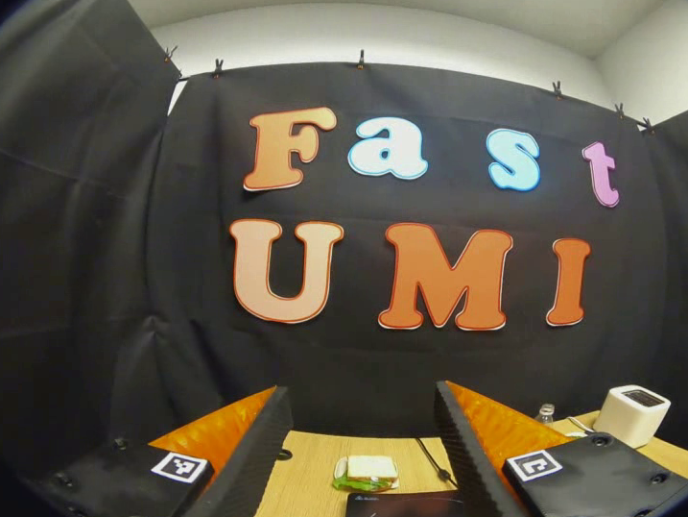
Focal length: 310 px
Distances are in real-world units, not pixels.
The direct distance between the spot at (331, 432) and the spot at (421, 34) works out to 1.892 m.
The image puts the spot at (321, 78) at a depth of 0.808 m.
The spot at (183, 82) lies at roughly 0.841 m from the camera.
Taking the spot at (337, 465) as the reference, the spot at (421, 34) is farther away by 0.526 m.
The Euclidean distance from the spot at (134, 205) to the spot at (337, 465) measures 0.908 m.
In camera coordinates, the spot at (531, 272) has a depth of 0.700 m.
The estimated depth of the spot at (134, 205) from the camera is 0.687 m.
